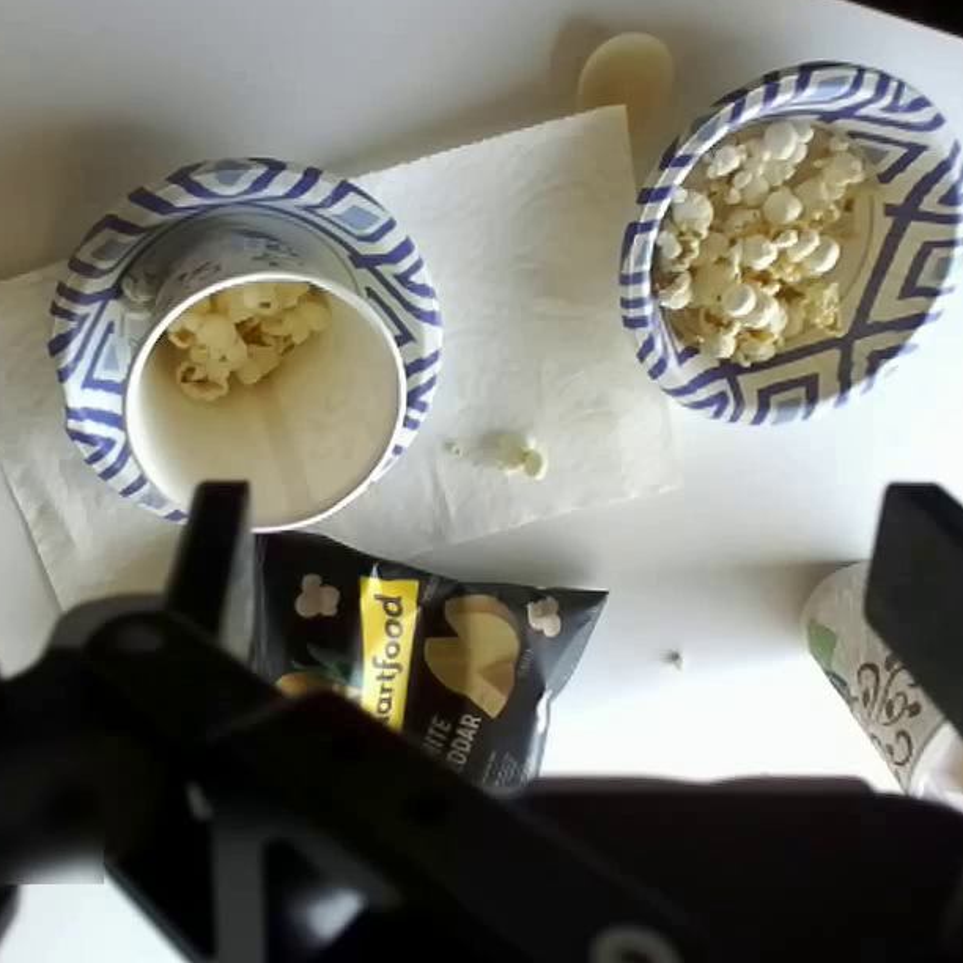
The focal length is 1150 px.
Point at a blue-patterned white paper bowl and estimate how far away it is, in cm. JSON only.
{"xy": [894, 268], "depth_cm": 48.9}
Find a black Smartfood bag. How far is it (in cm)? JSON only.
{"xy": [439, 650], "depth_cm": 51.7}
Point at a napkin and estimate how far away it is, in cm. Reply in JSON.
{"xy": [510, 205], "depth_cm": 47.0}
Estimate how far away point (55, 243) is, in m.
0.447
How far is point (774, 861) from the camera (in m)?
0.087
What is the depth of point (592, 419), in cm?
51.3
